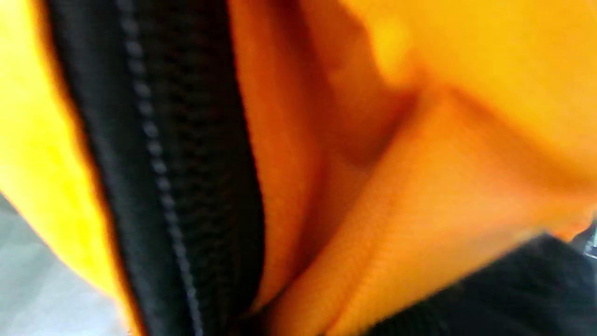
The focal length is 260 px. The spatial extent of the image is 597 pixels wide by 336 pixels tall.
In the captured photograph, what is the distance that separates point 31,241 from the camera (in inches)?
16.26

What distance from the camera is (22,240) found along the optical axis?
0.407 meters

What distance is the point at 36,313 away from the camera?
42.1 cm

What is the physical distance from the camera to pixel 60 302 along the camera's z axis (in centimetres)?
44.1

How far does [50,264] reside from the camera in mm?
429

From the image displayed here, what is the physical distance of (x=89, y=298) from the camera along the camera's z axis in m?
0.468

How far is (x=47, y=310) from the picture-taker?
0.430 metres

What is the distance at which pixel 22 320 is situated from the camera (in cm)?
41.0

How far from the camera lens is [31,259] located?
41.3cm
